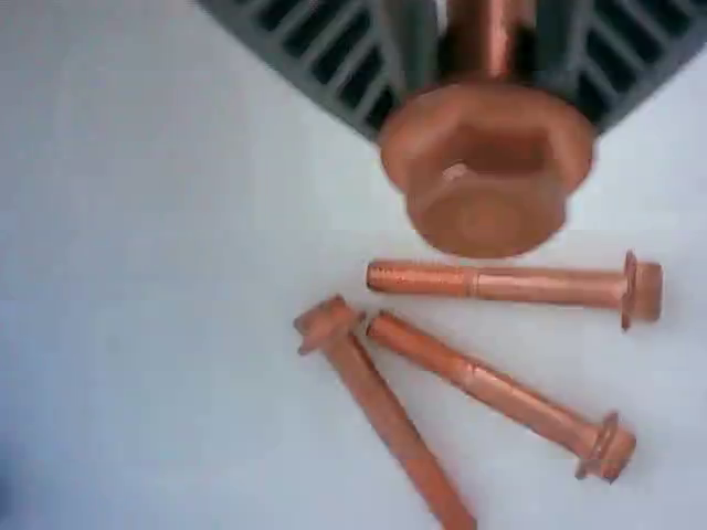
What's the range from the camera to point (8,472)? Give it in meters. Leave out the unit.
0.261

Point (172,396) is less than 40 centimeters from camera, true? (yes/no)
Yes

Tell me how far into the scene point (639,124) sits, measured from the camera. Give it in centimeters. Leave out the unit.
27.4

